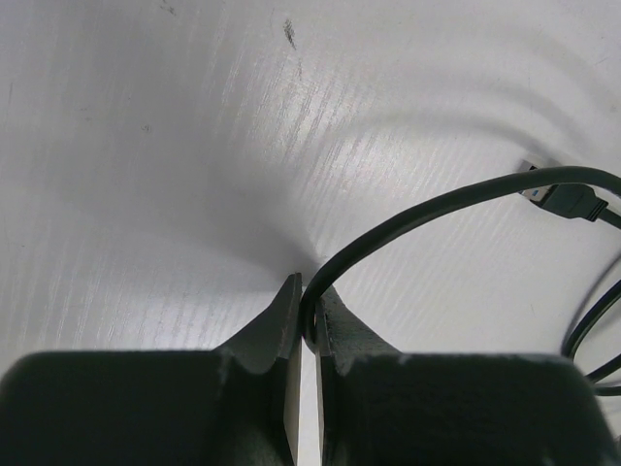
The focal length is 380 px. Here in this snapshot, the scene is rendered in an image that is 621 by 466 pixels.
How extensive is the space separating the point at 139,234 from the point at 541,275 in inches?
7.35

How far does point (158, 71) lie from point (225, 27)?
0.024m

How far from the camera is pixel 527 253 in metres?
0.177

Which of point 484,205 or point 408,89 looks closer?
point 408,89

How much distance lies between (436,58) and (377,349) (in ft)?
0.345

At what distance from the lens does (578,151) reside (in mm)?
158

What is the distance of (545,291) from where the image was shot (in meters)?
0.192

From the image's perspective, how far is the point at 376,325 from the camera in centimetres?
17.9

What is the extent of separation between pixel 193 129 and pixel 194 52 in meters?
0.023

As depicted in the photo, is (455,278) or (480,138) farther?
(455,278)

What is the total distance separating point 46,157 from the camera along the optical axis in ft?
0.399

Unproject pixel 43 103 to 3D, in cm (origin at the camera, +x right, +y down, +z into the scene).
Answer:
(-7.7, -4.2, 11.5)

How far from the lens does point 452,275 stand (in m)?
0.174

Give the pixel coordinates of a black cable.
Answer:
(412, 216)

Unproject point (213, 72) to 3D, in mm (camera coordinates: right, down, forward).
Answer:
(-27, -54, 119)

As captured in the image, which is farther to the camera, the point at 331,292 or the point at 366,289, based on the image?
the point at 366,289

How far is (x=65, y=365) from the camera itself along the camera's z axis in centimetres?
3.4

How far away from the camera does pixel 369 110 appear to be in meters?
0.133
